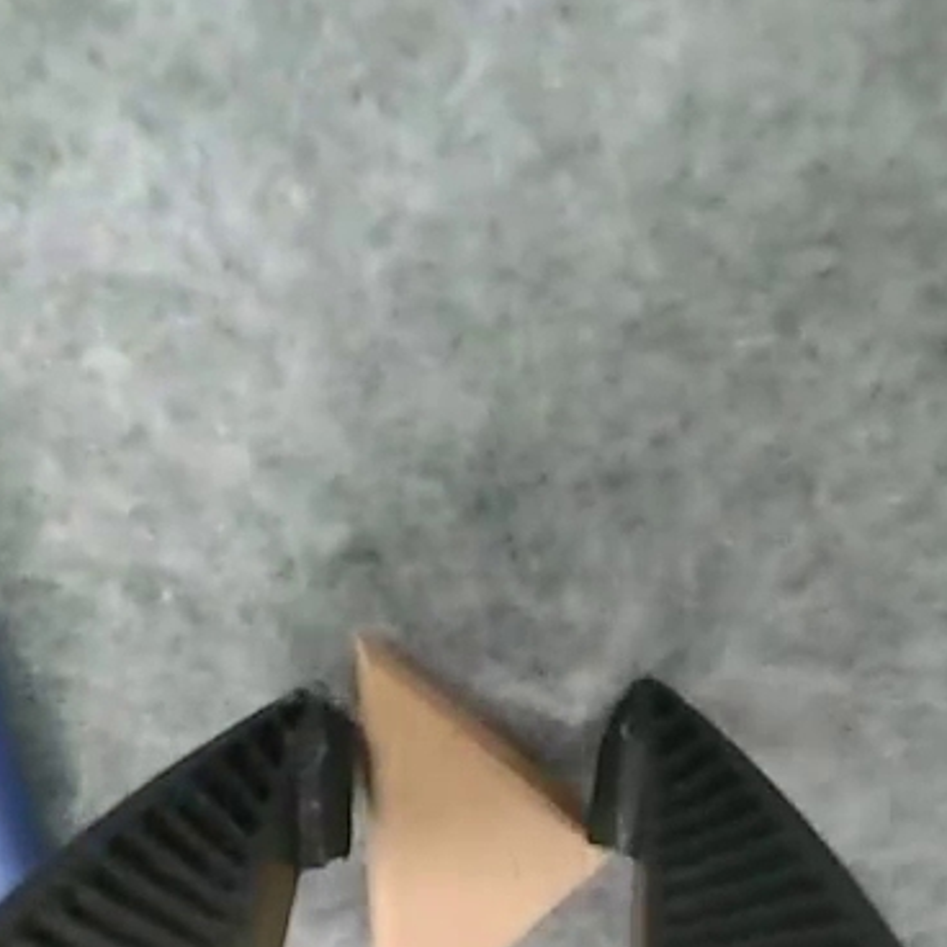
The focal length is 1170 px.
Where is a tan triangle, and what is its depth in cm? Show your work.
Location: (456, 858)
Edges: (367, 844), (585, 832)
Size in the image = √((585 − 367)² + (844 − 832)²) = 218 px
Real size ≈ 2.2 cm
Distance from the camera = focal length × real size / size in the image = 1170 × 2.2 / 218 = 11.8 cm
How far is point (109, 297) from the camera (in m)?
0.10
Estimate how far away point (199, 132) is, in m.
0.10
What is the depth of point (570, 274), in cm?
10.1
